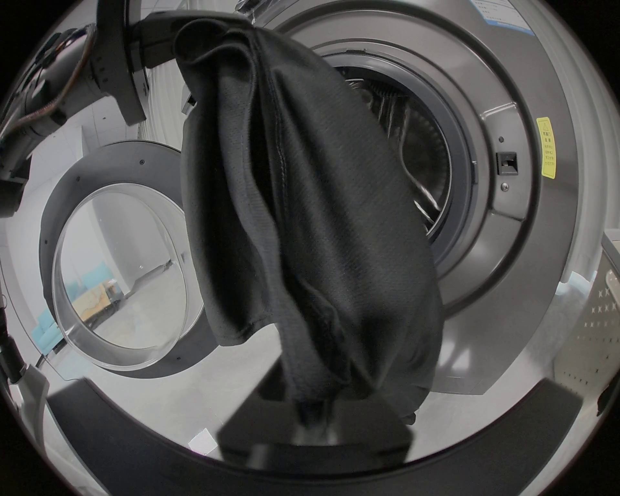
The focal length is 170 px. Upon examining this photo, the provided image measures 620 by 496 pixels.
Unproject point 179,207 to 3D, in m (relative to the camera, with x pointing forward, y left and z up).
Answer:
(0.238, 0.227, 0.070)

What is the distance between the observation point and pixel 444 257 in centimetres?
15.7

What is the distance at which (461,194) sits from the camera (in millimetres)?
123

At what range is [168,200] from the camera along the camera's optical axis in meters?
0.23

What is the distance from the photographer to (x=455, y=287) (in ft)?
0.53

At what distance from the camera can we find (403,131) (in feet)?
1.08

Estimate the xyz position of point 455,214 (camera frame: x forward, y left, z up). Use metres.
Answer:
(0.135, -0.145, 0.034)

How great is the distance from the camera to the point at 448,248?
0.495 feet

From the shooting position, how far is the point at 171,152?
0.21 metres

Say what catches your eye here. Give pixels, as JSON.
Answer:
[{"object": "cloth", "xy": [311, 213]}]

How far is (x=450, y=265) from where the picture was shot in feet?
0.52
